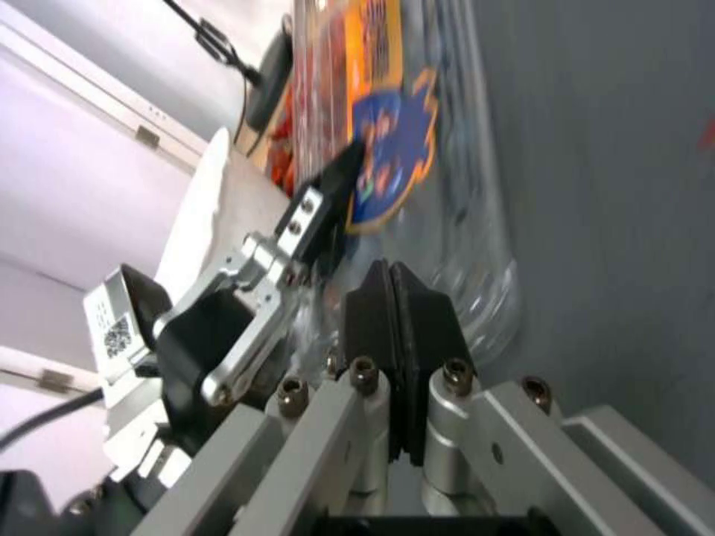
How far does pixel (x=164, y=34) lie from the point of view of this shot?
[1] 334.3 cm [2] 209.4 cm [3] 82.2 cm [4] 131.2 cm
[3]
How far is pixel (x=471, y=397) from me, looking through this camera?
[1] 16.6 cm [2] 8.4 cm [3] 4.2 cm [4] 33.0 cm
[2]
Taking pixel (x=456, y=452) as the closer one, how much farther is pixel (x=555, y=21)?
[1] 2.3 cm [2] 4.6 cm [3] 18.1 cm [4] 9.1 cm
[4]
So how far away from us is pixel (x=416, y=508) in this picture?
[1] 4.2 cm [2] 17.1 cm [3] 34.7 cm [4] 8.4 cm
[2]
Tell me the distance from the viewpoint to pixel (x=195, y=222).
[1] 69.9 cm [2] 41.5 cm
[2]
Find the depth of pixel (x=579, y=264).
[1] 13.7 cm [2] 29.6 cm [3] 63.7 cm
[1]
